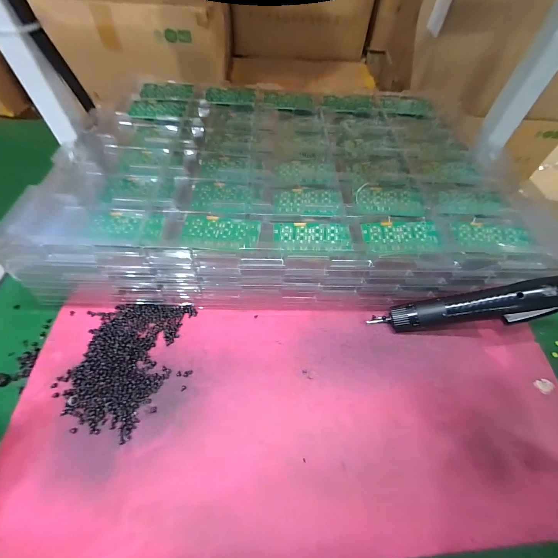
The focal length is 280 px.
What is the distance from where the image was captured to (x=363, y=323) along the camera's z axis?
1.230 ft

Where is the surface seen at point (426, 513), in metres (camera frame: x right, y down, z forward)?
(0.142, 0.224, 0.263)

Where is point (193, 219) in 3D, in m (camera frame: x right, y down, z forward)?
(-0.107, -0.075, 0.358)

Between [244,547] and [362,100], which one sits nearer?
[244,547]

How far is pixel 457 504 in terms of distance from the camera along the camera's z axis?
26.8 cm

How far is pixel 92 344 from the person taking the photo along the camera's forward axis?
1.119 ft

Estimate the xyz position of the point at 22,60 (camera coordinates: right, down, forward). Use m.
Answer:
(-0.355, -0.303, 0.403)

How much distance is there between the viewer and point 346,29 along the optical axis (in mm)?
1107

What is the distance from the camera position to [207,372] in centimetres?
33.2

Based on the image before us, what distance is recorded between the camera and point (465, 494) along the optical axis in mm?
273

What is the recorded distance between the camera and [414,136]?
0.50 meters

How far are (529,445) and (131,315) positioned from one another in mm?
482

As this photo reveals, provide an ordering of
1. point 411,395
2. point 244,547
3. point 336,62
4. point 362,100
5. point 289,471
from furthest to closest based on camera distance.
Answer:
1. point 336,62
2. point 362,100
3. point 411,395
4. point 289,471
5. point 244,547

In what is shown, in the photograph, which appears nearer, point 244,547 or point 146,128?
point 244,547

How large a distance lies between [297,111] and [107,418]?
0.56m

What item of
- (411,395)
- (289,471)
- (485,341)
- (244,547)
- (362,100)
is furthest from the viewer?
(362,100)

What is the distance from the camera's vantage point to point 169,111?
49.2cm

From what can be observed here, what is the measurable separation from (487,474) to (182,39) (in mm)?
1036

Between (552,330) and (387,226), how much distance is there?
0.893 feet

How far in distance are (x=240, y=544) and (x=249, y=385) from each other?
0.438 feet

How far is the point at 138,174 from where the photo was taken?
1.303 feet

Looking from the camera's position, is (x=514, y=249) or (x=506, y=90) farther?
(x=506, y=90)

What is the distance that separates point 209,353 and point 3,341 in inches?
10.04
